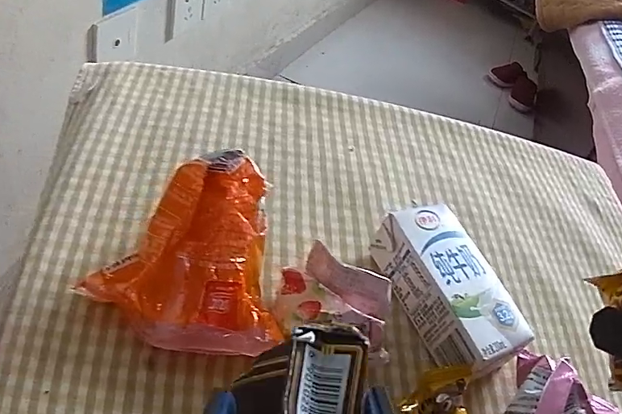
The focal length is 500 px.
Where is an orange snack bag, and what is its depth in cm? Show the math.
Pixel: (189, 286)
Edges: (151, 215), (278, 327)
Apparent size = √((278 - 151)² + (327 - 215)²) = 169 px
Actual size ≈ 9.1 cm
Distance = focal length · actual size / apparent size = 500 · 9.1 / 169 = 26.9 cm
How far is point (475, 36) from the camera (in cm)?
180.7
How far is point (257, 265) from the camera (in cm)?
27.7
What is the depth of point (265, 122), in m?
0.390
